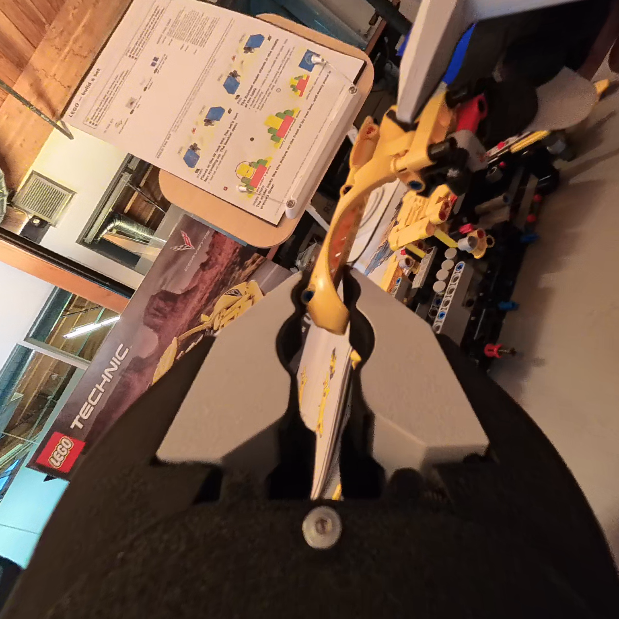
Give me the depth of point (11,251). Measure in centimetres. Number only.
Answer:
233.9
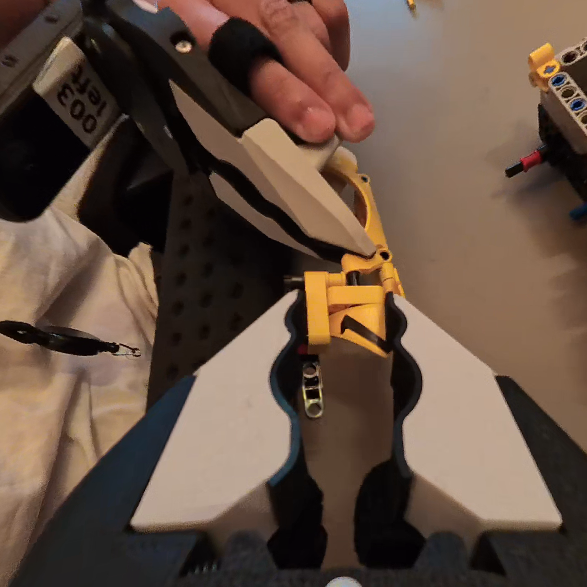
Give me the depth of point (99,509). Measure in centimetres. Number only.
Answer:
6.7
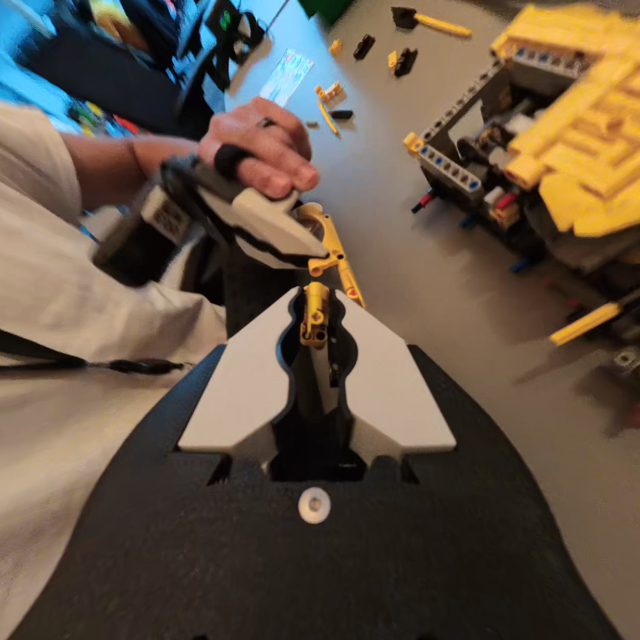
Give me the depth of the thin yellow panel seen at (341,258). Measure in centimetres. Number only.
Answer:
16.0
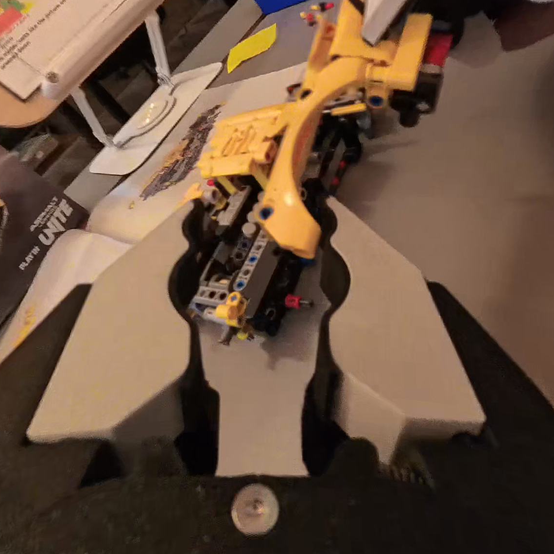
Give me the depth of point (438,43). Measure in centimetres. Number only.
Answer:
13.2
